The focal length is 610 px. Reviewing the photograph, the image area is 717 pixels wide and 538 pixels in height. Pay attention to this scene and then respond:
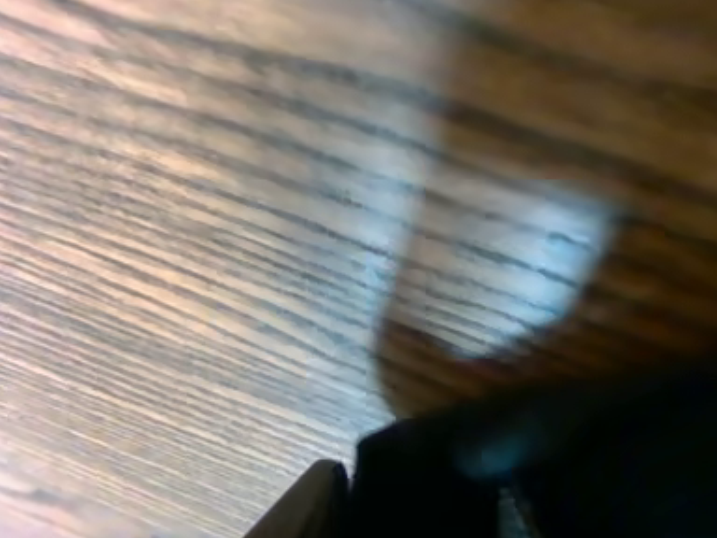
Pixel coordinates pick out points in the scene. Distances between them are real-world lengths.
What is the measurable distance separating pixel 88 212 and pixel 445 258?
2.34 inches

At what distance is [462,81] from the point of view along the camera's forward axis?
0.212 ft

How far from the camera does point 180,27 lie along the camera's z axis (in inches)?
2.94

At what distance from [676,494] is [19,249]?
0.117 meters

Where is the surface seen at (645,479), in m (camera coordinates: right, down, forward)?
(0.042, 0.031, 0.083)

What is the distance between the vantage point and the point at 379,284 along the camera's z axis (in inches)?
3.42

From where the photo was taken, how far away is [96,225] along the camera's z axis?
103 millimetres

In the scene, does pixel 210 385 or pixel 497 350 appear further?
pixel 210 385

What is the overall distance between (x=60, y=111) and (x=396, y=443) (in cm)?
7.3

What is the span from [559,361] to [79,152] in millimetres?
76

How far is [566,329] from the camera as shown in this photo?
78 millimetres

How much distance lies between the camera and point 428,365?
0.093 m

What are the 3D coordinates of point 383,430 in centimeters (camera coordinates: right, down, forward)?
(0.5, 2.8, 10.7)

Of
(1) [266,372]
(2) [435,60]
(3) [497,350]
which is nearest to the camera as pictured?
(2) [435,60]

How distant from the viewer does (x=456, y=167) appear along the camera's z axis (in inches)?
2.79

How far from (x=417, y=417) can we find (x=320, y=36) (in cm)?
6.2

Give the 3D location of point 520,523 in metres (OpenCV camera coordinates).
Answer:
(0.021, 0.033, 0.076)

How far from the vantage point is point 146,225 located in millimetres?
99

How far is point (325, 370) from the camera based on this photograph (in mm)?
103

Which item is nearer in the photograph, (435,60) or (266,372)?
(435,60)

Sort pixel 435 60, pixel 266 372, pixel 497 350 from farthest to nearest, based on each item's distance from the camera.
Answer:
1. pixel 266 372
2. pixel 497 350
3. pixel 435 60

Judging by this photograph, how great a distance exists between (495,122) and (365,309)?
0.120ft

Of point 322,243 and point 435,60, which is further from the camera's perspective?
point 322,243
